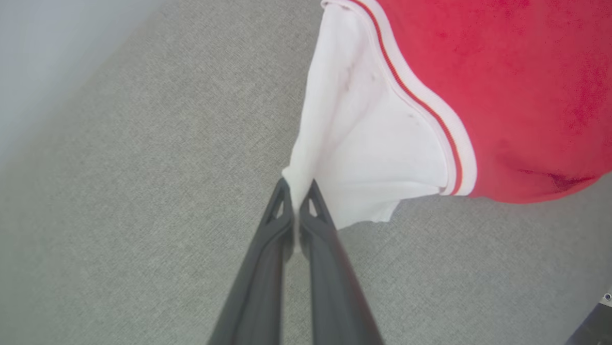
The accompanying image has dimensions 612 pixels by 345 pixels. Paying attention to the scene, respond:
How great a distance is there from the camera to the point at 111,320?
218mm

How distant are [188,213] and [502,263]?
0.848 feet

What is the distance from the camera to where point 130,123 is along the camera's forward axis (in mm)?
247

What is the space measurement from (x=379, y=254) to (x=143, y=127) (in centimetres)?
24.4

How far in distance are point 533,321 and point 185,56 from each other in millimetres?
387

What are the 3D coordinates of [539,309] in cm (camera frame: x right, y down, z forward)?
(18.5, 10.9, 18.9)

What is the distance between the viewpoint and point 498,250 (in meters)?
0.192

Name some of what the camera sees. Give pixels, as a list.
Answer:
- white sleeve [372, 142]

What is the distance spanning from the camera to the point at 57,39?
33.7 centimetres

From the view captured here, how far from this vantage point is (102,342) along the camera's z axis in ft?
0.709

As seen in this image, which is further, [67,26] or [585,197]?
[67,26]

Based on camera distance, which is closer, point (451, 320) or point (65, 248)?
point (451, 320)

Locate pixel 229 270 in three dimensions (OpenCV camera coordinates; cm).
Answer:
(-6.2, 8.0, 20.8)

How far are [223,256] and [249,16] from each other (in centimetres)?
22.7

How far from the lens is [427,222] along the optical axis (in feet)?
0.643

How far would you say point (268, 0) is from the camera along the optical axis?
243mm

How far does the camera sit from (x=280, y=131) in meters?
0.217
